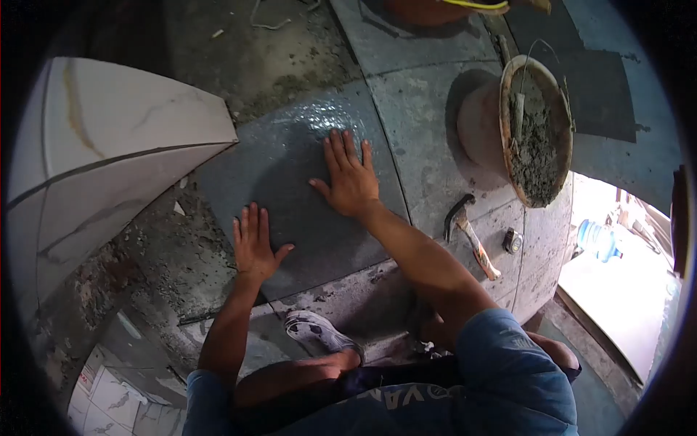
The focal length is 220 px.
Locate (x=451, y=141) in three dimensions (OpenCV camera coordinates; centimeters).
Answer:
(23.4, -18.3, 44.4)

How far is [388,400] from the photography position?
0.744 feet

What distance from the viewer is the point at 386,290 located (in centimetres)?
55.4

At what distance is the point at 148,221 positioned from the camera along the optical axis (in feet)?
1.42

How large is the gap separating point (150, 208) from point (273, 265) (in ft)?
1.28

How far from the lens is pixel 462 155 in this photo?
0.46m

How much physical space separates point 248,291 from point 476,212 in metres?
0.59

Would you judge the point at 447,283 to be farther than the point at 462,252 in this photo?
No

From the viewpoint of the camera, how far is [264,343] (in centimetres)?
58.0

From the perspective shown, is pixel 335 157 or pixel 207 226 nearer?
pixel 335 157

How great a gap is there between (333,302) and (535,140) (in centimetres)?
58.7

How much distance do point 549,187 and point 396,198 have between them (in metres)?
0.35

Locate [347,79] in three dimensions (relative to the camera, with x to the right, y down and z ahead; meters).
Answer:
(-0.001, -0.281, 0.373)

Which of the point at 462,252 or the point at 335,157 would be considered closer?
the point at 335,157

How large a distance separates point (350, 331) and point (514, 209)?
0.62 meters

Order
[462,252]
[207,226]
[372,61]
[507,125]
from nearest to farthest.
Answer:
[507,125], [372,61], [207,226], [462,252]

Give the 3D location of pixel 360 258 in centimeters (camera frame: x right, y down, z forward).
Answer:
(2.9, 8.5, 51.6)

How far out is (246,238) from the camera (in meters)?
0.43

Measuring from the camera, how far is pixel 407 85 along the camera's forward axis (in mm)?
391

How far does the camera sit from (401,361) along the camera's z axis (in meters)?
0.71

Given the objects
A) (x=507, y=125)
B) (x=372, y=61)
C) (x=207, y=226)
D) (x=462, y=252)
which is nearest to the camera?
(x=507, y=125)

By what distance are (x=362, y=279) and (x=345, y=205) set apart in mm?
213

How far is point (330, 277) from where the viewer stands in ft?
1.71
